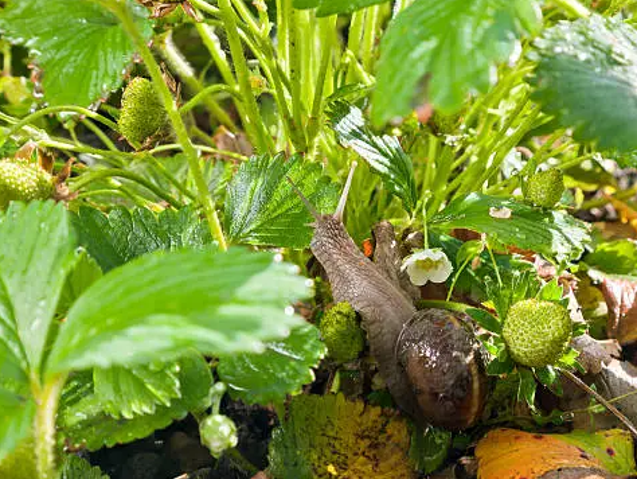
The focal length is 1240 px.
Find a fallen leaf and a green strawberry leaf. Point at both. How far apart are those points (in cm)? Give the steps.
Fallen leaf: pixel (554, 455), depth: about 33.0 cm
Green strawberry leaf: pixel (178, 308), depth: about 24.6 cm
Offset in the image plane: about 9.7 cm
Depth offset = 33.0 - 24.6 = 8.4 cm
Total distance = sqrt(offset in the image plane^2 + depth offset^2) = sqrt(9.7^2 + 8.4^2) = 12.8 cm
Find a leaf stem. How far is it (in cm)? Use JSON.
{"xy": [618, 416], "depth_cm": 33.9}
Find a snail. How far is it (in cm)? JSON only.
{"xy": [405, 330], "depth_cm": 34.0}
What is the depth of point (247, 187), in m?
0.346
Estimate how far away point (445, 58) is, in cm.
25.9
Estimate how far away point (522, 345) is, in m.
0.320
